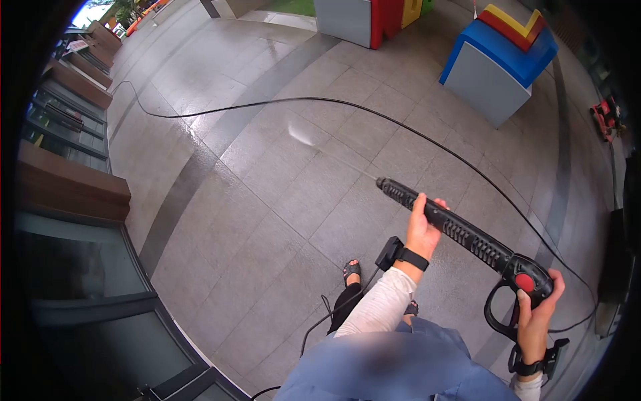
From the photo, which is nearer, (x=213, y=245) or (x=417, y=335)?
(x=417, y=335)

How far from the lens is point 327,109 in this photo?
1333 millimetres

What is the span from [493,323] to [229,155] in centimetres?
167.1

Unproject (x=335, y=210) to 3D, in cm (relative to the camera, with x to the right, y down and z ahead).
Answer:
(4.3, 3.4, 120.7)

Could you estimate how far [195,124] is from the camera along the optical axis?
152.3 centimetres

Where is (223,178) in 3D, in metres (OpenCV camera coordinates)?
(-0.748, -0.190, 1.333)

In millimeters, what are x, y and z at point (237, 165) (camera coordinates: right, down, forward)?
(-642, -275, 1347)

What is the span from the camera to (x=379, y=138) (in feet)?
4.068

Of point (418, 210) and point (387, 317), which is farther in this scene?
point (418, 210)

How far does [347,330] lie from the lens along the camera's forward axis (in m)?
0.283

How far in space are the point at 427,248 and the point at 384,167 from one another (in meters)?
0.932

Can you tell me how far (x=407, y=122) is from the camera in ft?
4.087

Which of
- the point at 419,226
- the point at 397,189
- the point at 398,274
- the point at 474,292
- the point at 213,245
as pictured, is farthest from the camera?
the point at 213,245

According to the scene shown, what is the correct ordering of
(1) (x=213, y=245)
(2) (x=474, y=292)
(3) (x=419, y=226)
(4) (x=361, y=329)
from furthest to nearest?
(1) (x=213, y=245) > (2) (x=474, y=292) > (3) (x=419, y=226) > (4) (x=361, y=329)

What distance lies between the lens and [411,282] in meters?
0.313

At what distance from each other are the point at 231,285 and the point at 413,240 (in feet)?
4.211

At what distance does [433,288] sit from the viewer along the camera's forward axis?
1062mm

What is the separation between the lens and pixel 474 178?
1.153 m

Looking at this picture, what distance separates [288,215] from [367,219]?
47.0 centimetres

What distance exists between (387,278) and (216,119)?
1786mm

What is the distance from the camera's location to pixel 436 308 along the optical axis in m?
1.042

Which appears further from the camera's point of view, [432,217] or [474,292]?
[474,292]

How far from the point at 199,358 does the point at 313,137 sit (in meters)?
2.056
